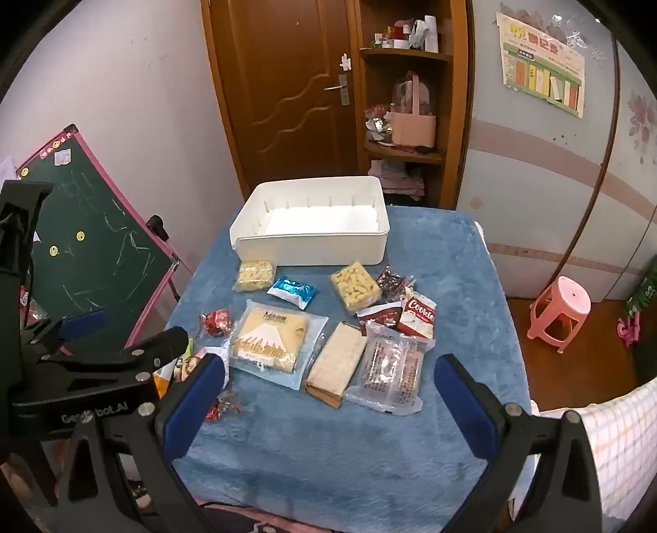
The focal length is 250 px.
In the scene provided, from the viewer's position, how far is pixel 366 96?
1.098 metres

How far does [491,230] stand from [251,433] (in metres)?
1.116

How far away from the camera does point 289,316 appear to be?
15.80 inches

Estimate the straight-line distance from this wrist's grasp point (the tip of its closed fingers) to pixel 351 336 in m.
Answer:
0.257

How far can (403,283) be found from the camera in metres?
0.429

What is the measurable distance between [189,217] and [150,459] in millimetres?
1440

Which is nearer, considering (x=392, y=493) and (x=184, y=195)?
(x=392, y=493)

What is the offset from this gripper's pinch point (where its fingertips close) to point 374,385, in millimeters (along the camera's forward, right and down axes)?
(175, 58, 97)

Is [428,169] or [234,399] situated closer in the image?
[234,399]

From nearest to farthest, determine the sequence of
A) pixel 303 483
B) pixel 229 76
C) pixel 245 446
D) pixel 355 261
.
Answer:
pixel 303 483 < pixel 245 446 < pixel 355 261 < pixel 229 76

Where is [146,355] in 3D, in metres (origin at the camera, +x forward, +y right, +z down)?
(0.100, -0.093, 0.037)

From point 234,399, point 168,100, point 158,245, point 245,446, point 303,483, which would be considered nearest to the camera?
point 303,483

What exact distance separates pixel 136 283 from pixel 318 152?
1.276m

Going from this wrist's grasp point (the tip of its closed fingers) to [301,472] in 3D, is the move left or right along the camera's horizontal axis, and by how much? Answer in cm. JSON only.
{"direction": "left", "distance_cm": 3.6}

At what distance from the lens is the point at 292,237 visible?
0.450m

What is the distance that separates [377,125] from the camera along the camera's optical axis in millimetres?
1061

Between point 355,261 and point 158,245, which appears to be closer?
point 355,261

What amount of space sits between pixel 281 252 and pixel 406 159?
665mm

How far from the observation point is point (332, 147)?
139.8 centimetres

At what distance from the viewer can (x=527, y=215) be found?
80.6 centimetres

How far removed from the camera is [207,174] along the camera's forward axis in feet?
4.251

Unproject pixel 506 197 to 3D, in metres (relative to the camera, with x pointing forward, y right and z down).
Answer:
(0.784, 0.712, -0.343)

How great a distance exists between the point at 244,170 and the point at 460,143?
1.440 meters

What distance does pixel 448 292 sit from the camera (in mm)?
433

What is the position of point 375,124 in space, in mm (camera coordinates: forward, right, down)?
(1067, 236, -798)

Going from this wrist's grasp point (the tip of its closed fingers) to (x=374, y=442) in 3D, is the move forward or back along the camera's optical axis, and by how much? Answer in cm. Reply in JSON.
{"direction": "forward", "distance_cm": 14.9}

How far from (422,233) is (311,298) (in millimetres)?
307
